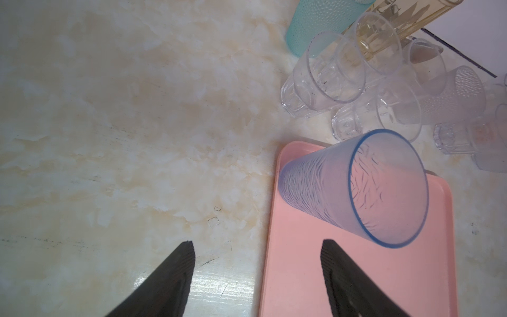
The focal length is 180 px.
[request] Which side of centre, left or right, is the only one the frosted tumbler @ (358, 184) is present in?
[reply] Right.
[request] Starting from the centre of the picture, which direction leads toward the frosted tumbler, right or left?
[reply] Right.
